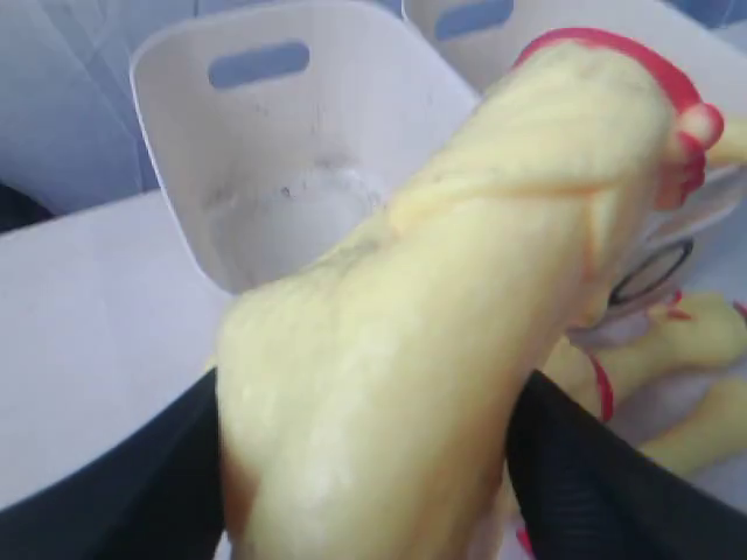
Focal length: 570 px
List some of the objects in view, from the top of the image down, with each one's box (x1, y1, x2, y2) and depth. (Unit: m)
1. white plastic bin: [132, 0, 477, 293]; 0.459 m
2. white plastic bin: [403, 0, 747, 317]; 0.489 m

